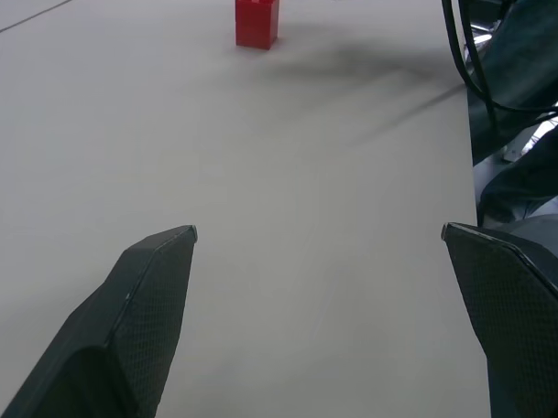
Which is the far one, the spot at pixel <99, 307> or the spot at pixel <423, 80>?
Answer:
The spot at pixel <423, 80> is further.
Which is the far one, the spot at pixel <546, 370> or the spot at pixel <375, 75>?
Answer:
The spot at pixel <375, 75> is further.
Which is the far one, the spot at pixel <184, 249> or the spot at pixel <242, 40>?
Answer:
The spot at pixel <242, 40> is further.
